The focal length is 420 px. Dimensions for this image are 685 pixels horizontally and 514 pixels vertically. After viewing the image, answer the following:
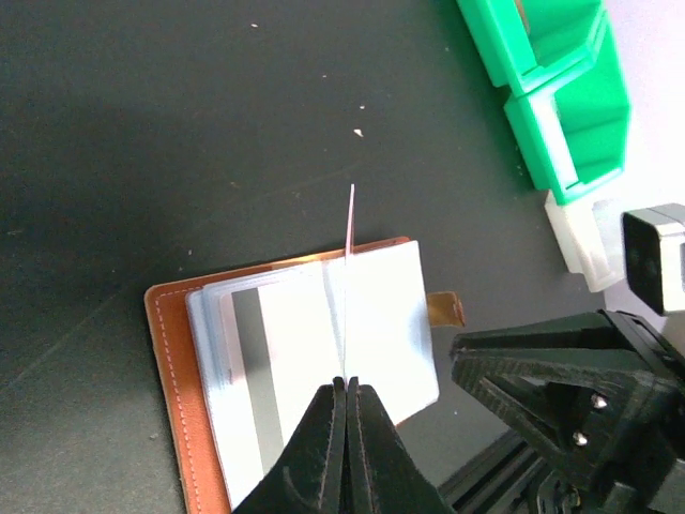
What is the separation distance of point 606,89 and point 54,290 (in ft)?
1.833

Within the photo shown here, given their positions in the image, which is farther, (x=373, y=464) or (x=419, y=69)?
(x=419, y=69)

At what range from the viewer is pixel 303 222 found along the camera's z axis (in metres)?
0.210

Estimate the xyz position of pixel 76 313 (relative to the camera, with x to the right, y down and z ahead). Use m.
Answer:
(-0.088, 0.017, 0.137)

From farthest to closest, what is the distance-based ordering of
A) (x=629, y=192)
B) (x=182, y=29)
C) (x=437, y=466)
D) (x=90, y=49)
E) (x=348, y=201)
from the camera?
1. (x=629, y=192)
2. (x=437, y=466)
3. (x=348, y=201)
4. (x=182, y=29)
5. (x=90, y=49)

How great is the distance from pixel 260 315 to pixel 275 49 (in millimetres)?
133

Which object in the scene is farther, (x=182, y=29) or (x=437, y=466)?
(x=437, y=466)

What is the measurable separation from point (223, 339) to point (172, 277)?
3.1 cm

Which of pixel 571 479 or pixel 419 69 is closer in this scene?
pixel 571 479

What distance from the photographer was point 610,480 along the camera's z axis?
0.586 ft

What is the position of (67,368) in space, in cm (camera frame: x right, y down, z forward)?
(-8.8, 3.5, 13.3)

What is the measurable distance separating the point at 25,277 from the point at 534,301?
1.314 feet

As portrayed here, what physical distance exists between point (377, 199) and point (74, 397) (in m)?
0.179

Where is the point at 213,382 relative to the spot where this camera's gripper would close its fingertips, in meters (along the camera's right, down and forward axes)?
(-0.049, 0.012, 0.060)

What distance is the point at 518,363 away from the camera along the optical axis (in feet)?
0.637

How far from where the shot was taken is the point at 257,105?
0.198 meters

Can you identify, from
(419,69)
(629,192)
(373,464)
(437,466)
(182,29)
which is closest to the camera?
(373,464)

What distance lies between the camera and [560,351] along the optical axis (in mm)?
194

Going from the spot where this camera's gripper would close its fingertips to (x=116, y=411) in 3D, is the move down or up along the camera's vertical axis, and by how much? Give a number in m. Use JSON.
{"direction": "down", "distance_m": 0.018}

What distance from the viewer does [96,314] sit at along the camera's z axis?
0.141 meters

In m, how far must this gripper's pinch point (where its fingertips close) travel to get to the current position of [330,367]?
0.103

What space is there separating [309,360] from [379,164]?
131 mm

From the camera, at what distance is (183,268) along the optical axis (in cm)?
16.4

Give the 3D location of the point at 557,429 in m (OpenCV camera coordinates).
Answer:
(0.104, 0.082, 0.202)

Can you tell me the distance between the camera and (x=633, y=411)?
0.562 ft

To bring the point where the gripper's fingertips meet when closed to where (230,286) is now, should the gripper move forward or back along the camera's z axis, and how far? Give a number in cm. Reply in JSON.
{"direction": "forward", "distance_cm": 6.9}

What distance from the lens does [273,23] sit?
211 millimetres
